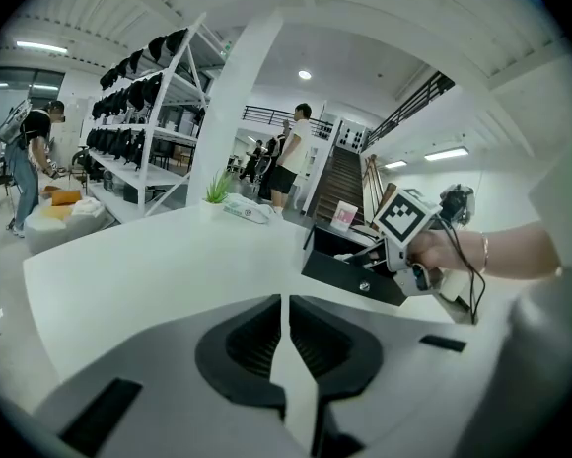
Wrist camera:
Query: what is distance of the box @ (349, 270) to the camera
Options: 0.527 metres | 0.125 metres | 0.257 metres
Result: 0.257 metres
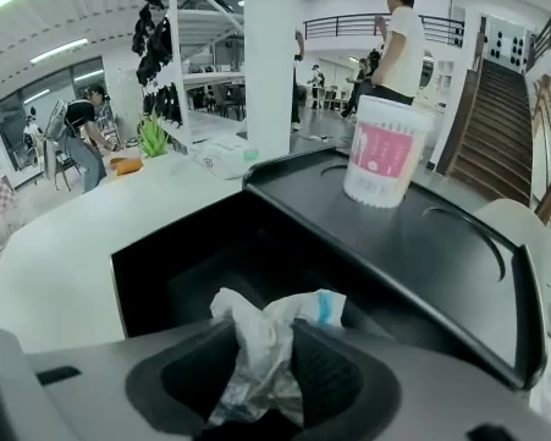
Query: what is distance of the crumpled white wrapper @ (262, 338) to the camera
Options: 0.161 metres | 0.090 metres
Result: 0.090 metres
